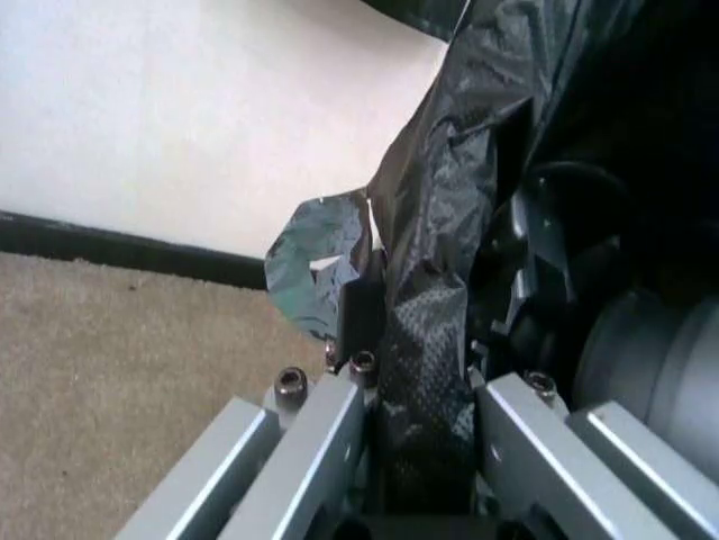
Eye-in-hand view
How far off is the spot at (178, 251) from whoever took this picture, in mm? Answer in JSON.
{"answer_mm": 562}
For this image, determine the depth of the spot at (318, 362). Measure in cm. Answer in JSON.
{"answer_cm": 62.5}
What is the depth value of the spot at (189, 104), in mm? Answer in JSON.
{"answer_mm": 451}
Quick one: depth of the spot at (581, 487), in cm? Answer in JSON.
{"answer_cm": 6.2}
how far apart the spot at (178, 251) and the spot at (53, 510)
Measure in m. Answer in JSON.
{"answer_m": 0.283}
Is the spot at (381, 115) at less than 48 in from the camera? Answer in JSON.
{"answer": true}
